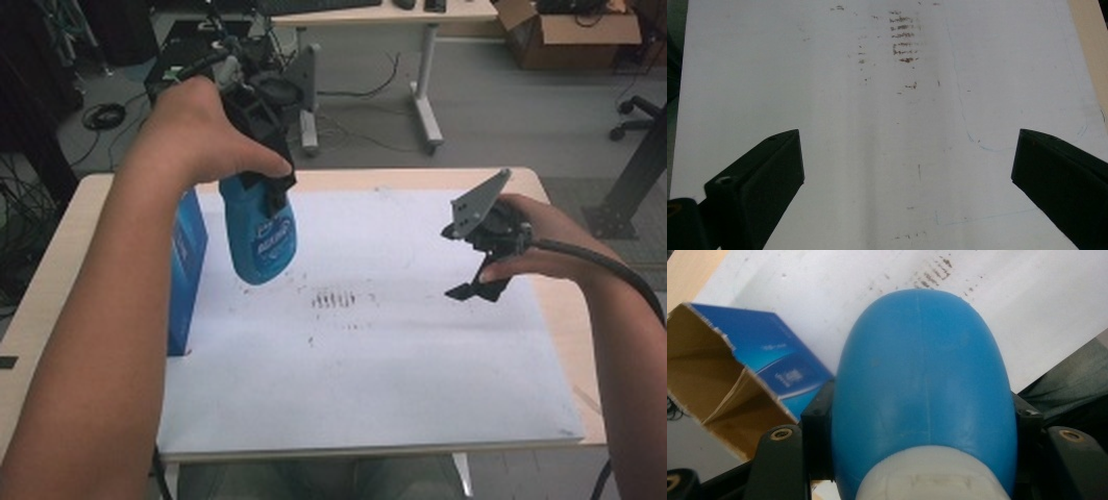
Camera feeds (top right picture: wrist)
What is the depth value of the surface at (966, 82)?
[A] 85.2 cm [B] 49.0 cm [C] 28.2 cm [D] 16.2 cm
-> C
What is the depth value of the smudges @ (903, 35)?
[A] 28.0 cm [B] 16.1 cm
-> A
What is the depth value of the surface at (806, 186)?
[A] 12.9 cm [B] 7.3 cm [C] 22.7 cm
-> C
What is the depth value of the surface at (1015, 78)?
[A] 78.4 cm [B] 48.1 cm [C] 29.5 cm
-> C
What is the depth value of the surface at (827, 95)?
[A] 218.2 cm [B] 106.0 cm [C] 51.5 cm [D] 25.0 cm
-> D
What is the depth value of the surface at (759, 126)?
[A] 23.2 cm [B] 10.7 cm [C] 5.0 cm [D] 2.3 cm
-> A
